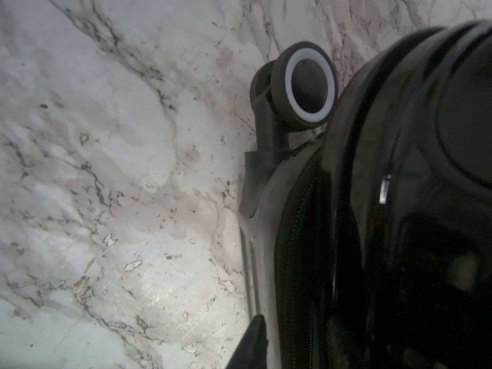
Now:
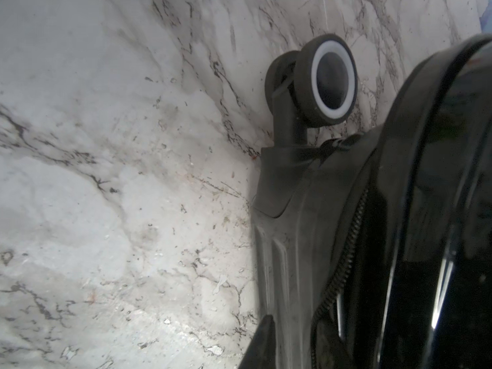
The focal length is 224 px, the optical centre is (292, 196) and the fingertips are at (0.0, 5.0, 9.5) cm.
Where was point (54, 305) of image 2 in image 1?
[108, 192]
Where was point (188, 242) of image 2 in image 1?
[222, 171]
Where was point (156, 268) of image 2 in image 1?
[192, 187]
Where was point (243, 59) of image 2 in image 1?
[289, 26]
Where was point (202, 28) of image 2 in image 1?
out of view
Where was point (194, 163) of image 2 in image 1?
[238, 103]
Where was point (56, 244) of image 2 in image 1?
[120, 139]
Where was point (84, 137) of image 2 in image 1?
[159, 57]
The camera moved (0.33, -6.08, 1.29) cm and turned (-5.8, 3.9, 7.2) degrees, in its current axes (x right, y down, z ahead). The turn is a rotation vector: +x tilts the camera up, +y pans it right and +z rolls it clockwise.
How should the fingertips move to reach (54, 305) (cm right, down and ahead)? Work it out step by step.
Same point in image 1: (108, 192)
Lens distortion: small
Without the rotation = (108, 192) rotated by (5.8, -3.9, -7.2) degrees = (80, 194)
Disparity in y = 194 - 305 = -111 px
Pixels from centre = 194 - 196 = -2 px
Depth = (focal length * move down - pixels from centre * move ahead) / disparity = (224 * (-6.08) - (-2) * 1.29) / (-111) = (-1361.92 - (-2.58)) / (-111) = -1359.34 / (-111) = 12.2 cm
Right of the camera ≈ -13.1 cm
Down from the camera ≈ 5.6 cm
Offset = (right, down, depth) - fingertips = (-13.1, 5.6, 12.2) - (0.0, 5.0, 9.5) = (-13.1, 0.6, 2.7) cm
Would closing now pinch that exact spot? no
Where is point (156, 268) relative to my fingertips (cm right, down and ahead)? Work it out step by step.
Same point in image 1: (192, 187)
Lens distortion: small
Without the rotation = (192, 187) rotated by (5.8, -3.9, -7.2) degrees = (171, 178)
Disparity in y = 178 - 268 = -90 px
Pixels from centre = 178 - 196 = -18 px
Depth = (focal length * move down - pixels from centre * move ahead) / disparity = (224 * (-6.08) - (-18) * 1.29) / (-90) = (-1361.92 - (-23.22)) / (-90) = -1338.7 / (-90) = 14.9 cm
Right of the camera ≈ -9.1 cm
Down from the camera ≈ 4.5 cm
Offset = (right, down, depth) - fingertips = (-9.1, 4.5, 14.9) - (0.0, 5.0, 9.5) = (-9.1, -0.5, 5.4) cm
Would closing now pinch that exact spot? no
